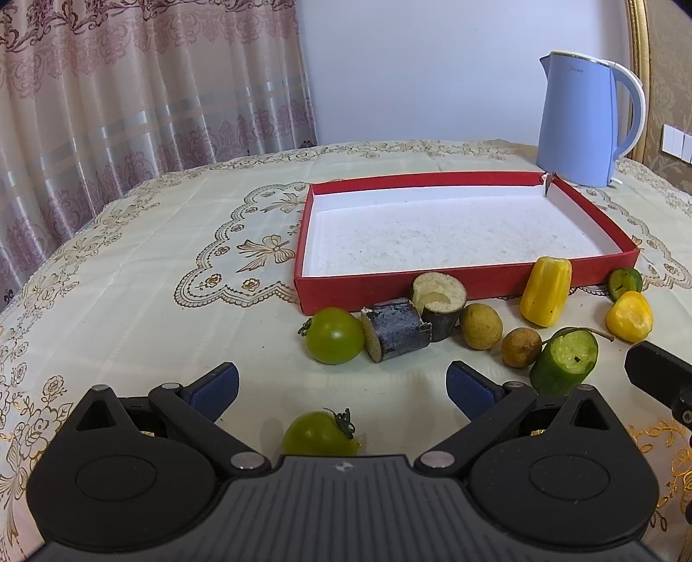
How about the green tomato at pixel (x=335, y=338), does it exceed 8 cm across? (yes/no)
No.
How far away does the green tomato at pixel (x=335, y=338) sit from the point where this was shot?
~187 mm.
